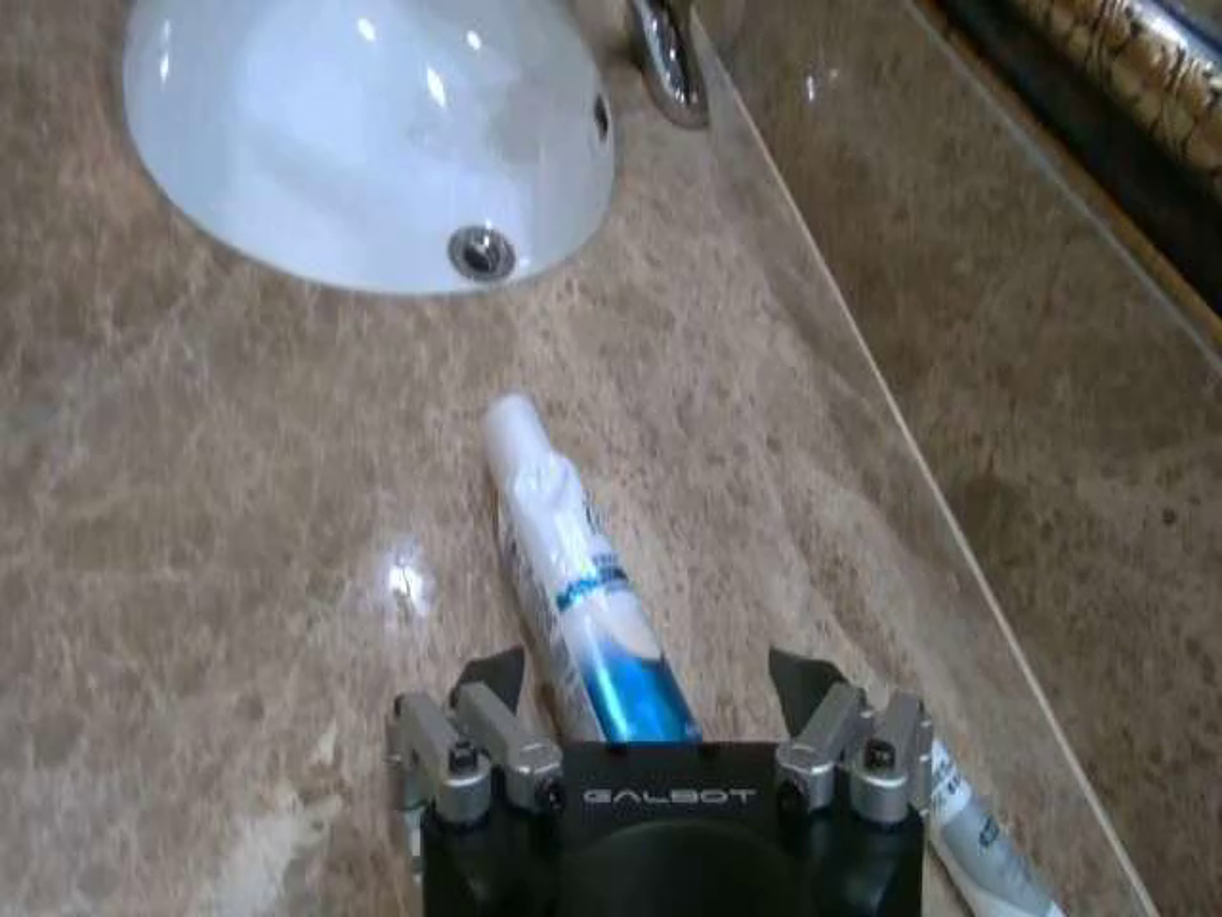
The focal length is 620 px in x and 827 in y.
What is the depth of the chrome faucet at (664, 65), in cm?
49.1
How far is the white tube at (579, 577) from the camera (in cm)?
22.3
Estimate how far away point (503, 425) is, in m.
0.264
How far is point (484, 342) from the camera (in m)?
0.321
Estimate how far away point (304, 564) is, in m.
0.238
